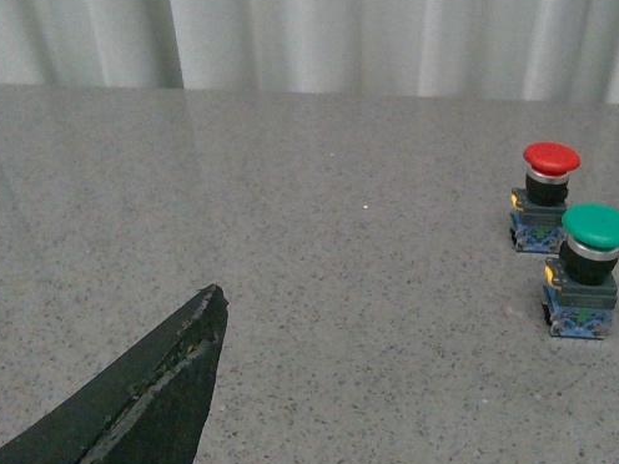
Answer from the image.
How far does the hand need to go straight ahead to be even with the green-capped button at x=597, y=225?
0.145m
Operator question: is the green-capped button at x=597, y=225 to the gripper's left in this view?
no
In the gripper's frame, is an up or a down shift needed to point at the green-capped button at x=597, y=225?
down
